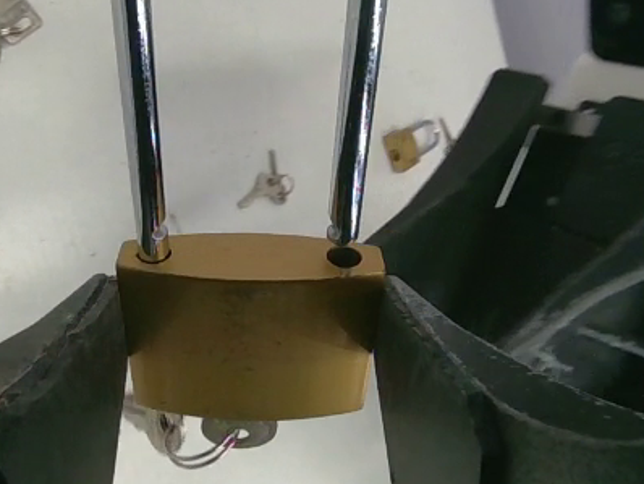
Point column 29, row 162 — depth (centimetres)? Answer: 26.8 centimetres
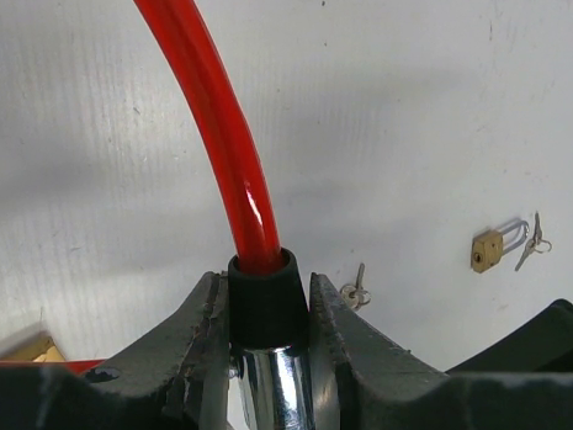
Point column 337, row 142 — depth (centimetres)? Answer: 28.8 centimetres
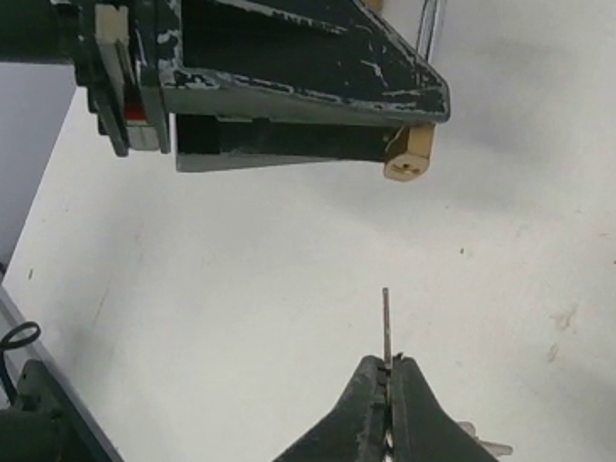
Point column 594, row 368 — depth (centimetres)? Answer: 21.5 centimetres
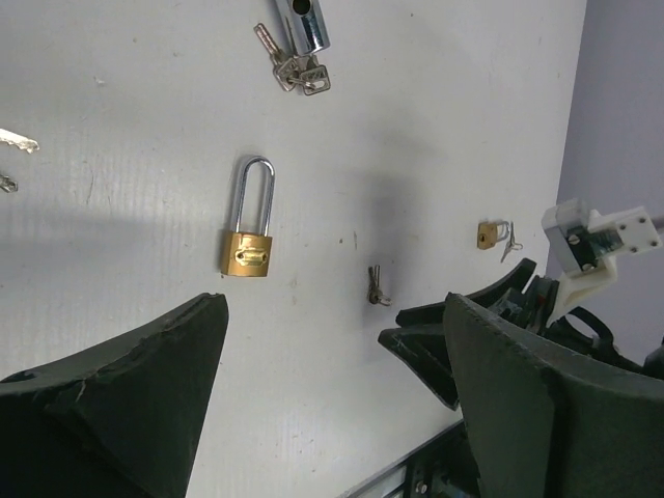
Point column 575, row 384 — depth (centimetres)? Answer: 6.8 centimetres
